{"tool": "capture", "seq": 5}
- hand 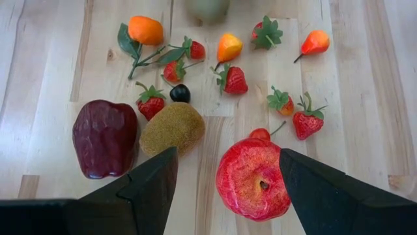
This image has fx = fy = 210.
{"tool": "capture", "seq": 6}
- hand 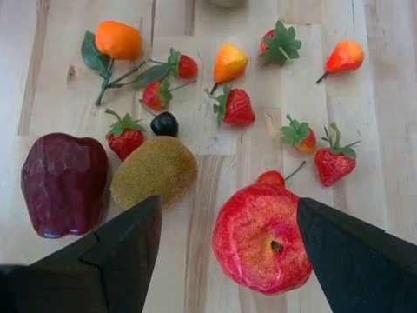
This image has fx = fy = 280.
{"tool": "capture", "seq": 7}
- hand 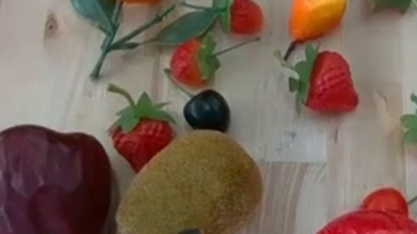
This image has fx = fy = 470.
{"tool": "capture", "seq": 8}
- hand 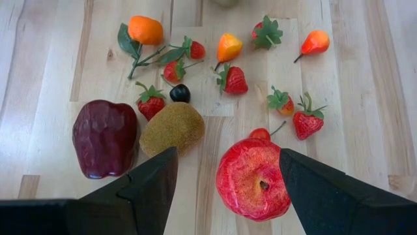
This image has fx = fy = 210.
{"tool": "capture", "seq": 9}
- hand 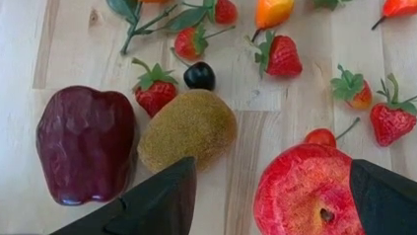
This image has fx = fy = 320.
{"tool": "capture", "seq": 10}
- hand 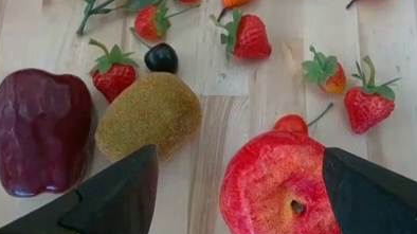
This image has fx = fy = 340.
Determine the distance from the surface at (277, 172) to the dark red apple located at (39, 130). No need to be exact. 144 millimetres
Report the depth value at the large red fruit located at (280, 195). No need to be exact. 186 millimetres
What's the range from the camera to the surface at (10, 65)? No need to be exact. 278 millimetres
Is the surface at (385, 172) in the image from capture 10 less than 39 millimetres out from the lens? no
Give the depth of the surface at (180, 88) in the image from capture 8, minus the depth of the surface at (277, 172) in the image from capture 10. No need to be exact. 68 millimetres
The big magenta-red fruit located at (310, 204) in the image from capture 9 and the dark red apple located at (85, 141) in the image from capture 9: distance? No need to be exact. 148 millimetres
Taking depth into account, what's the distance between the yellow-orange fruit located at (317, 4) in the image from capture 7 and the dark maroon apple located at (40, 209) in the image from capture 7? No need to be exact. 174 millimetres
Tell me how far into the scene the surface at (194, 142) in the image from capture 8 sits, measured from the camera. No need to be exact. 224 millimetres
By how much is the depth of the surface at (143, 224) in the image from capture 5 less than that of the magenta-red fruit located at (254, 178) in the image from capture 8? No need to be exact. 118 millimetres
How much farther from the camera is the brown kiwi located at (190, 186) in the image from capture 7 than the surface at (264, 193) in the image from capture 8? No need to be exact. 31 millimetres
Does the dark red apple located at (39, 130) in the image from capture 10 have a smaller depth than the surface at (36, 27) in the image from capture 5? yes
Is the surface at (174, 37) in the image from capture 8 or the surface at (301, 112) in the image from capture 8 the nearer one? the surface at (301, 112) in the image from capture 8
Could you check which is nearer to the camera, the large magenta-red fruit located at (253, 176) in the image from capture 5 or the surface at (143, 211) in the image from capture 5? the surface at (143, 211) in the image from capture 5
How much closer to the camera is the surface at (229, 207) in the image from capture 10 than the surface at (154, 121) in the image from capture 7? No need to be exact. 58 millimetres
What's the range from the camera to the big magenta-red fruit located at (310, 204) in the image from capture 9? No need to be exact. 179 millimetres
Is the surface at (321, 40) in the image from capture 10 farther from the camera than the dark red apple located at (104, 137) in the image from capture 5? yes
